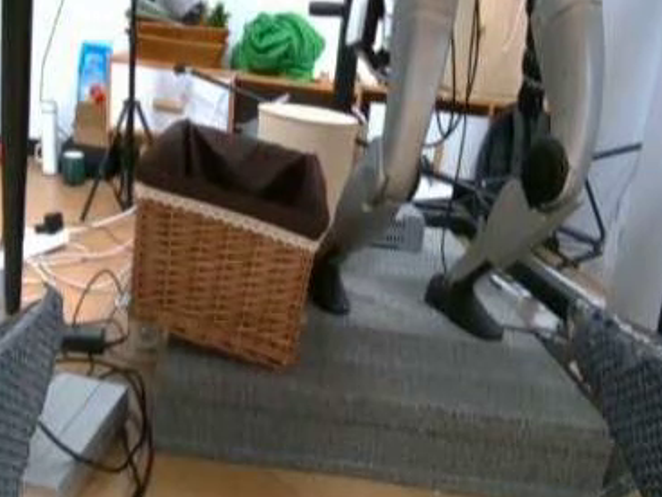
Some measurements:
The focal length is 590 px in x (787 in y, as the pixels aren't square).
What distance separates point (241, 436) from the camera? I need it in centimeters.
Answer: 95.1cm
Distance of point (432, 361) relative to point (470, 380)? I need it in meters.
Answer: 0.075m
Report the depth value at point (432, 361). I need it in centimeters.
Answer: 111.7cm
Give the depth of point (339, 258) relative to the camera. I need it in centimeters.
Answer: 125.5cm
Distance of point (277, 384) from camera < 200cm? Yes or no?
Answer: Yes
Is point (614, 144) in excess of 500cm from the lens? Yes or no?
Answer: No
